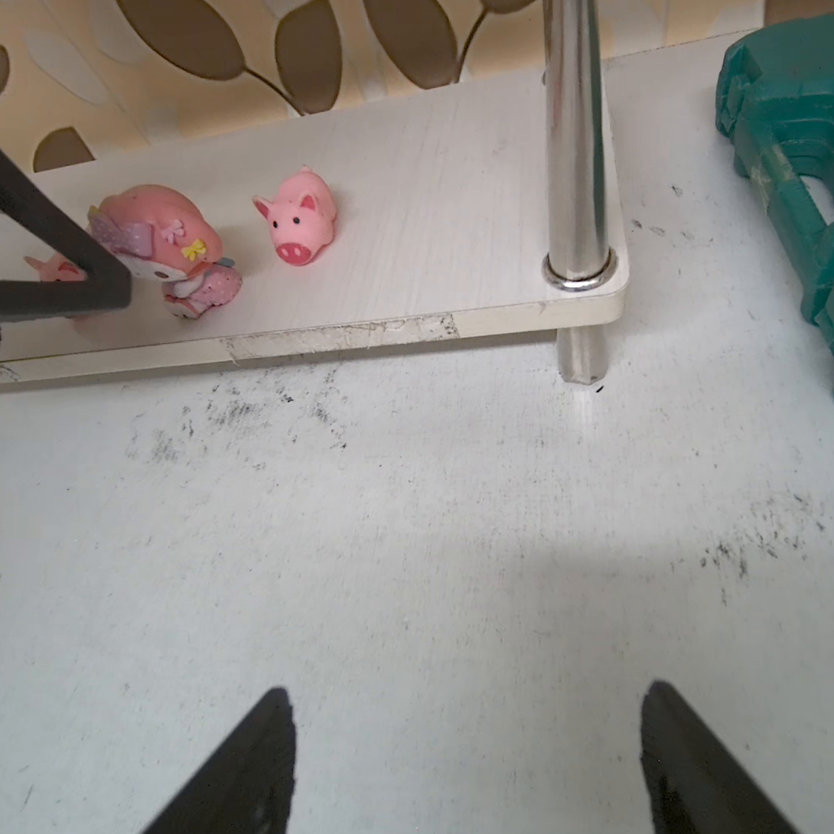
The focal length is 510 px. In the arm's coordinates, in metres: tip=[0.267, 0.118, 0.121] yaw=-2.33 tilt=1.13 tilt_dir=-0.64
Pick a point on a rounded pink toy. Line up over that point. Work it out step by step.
Rounded pink toy: pixel (304, 209)
Going straight down, the gripper lands at: (533, 782)
Error right in the image ~ -0.086 m
Error up in the image ~ 0.220 m
Image right, in the arm's axes = (cos(yaw), sin(yaw)) = (cos(-2.33), sin(-2.33)) = (-0.688, -0.725)
Image up, in the arm's axes = (-sin(yaw), cos(yaw)) = (0.725, -0.688)
Move = error right * image right + error up * image up = -0.086 * (-0.688, -0.725) + 0.220 * (0.725, -0.688) = (0.219, -0.089) m
Target = tip + move = (0.267, 0.118) + (0.219, -0.089) = (0.486, 0.029) m
Length of the move = sqrt(0.219**2 + (-0.089)**2) = 0.236 m
Lined up before the move (within 0.02 m)? 0.236 >= 0.02, so no
